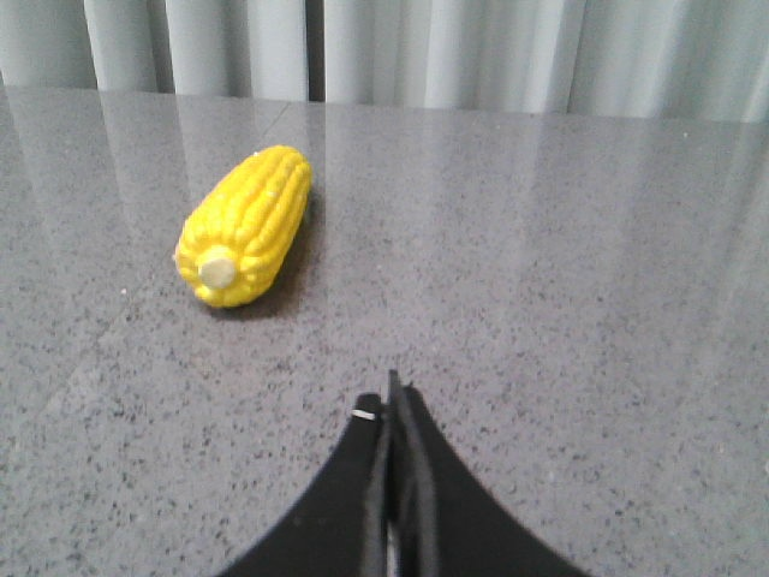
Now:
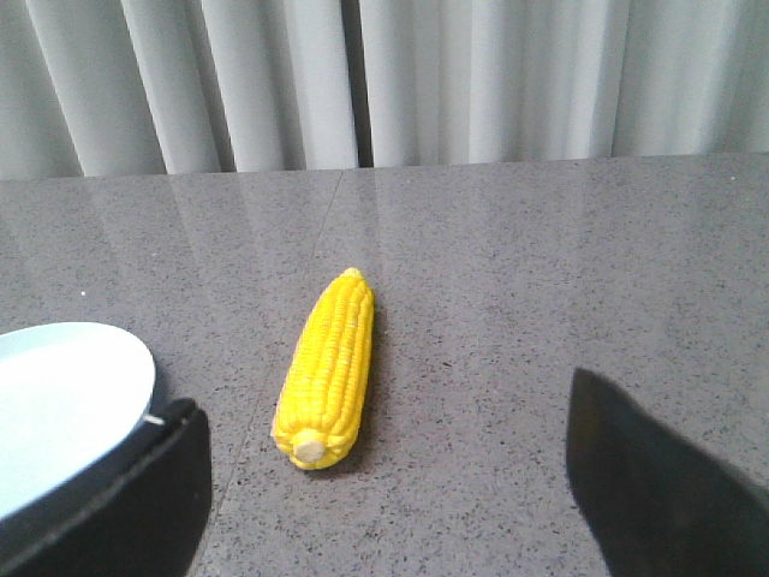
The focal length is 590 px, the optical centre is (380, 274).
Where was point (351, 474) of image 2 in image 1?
[266, 318]
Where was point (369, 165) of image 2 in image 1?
[320, 100]
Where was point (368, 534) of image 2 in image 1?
[279, 367]
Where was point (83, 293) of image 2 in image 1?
out of view
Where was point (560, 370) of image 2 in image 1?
[510, 252]
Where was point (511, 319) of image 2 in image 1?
[460, 213]
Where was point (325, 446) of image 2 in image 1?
[237, 269]
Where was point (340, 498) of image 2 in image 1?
[250, 336]
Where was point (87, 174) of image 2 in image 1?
[7, 83]
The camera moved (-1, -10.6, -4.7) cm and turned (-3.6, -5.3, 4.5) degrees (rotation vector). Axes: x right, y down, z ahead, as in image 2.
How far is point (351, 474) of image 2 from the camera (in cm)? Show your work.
Match in image 1: (266, 318)
Lens distortion: small
Corrected for the turn = (266, 318) rotated by (3.6, 5.3, -4.5) degrees = (324, 287)
Parallax in y = 287 − 474 = -187 px
Pixels from centre = 287 − 274 = 13 px
Depth = (focal length × move down − pixels from centre × move ahead) / parallax = (590 × (-10.6) − 13 × (-4.7)) / (-187) = (-6254 − (-61.1)) / (-187) = -6192.9 / (-187) = 33.1 cm
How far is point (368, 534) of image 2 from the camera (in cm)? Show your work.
Match in image 1: (279, 367)
Lens distortion: small
Corrected for the turn = (279, 367) rotated by (3.6, 5.3, -4.5) degrees = (341, 334)
Parallax in y = 334 − 534 = -200 px
Pixels from centre = 334 − 274 = 60 px
Depth = (focal length × move down − pixels from centre × move ahead) / parallax = (590 × (-10.6) − 60 × (-4.7)) / (-200) = (-6254 − (-282)) / (-200) = -5972 / (-200) = 29.9 cm
